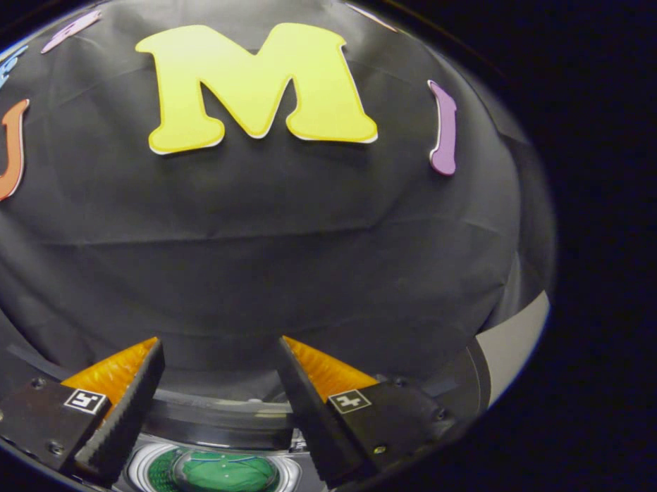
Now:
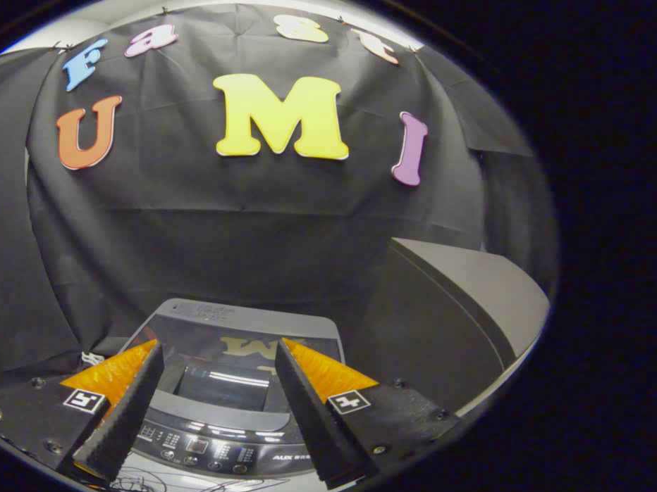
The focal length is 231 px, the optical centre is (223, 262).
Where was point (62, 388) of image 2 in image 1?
on the gripper
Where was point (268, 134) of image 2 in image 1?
[237, 107]
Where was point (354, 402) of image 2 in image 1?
on the gripper
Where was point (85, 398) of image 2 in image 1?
on the gripper
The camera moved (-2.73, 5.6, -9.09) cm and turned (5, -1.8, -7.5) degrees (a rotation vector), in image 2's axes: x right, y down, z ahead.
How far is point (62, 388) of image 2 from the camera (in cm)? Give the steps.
In image 1: it moves with the camera, so can't triangulate
Estimated depth ≈ 6.4 cm
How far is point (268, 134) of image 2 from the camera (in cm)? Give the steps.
In image 1: (237, 107)
Lens distortion: too large to triangulate
Estimated depth ≈ 37.0 cm
